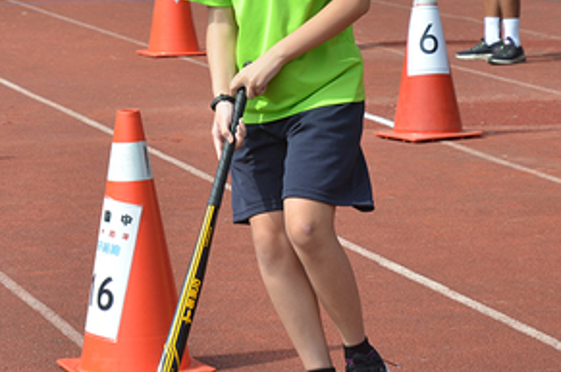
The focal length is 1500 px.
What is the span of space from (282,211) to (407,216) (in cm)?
271

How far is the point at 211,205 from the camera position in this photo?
4.08 meters

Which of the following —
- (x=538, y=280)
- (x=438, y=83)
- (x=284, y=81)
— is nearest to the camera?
(x=284, y=81)

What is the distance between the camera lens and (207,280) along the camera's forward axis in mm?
5905

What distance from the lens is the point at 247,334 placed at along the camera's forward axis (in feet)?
17.1

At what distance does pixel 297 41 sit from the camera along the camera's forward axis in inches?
161

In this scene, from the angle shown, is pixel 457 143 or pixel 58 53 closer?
pixel 457 143

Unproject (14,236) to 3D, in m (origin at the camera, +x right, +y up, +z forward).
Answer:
(-1.16, -0.22, 6.54)

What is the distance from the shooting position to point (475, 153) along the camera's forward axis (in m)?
8.21

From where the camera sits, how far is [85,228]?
670 cm

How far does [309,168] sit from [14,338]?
61.4 inches

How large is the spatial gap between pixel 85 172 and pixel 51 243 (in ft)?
4.71

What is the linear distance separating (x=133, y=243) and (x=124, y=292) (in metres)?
0.15

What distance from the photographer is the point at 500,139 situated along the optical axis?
336 inches

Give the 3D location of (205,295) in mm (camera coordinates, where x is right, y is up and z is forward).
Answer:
(-284, -414, 5684)

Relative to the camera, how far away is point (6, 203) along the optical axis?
23.4ft

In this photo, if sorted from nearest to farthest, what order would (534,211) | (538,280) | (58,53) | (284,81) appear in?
(284,81) → (538,280) → (534,211) → (58,53)

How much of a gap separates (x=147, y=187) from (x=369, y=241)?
76.3 inches

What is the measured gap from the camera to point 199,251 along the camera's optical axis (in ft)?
13.4

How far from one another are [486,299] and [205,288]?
107 cm

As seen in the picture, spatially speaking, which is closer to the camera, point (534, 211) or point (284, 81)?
point (284, 81)

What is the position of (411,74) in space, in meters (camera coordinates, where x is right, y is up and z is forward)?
(0.74, 0.63, 8.47)

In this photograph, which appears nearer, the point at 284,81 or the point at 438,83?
the point at 284,81
